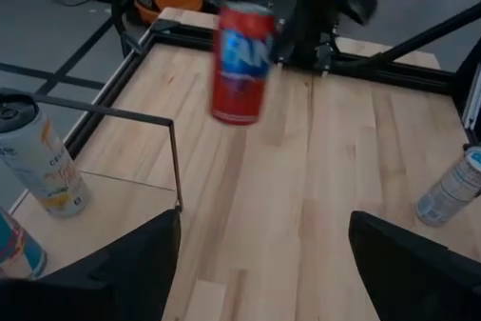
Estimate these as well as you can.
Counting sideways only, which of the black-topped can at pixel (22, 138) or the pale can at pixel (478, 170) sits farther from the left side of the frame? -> the pale can
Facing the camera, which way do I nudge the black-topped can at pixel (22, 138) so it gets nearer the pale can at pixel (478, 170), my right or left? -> left
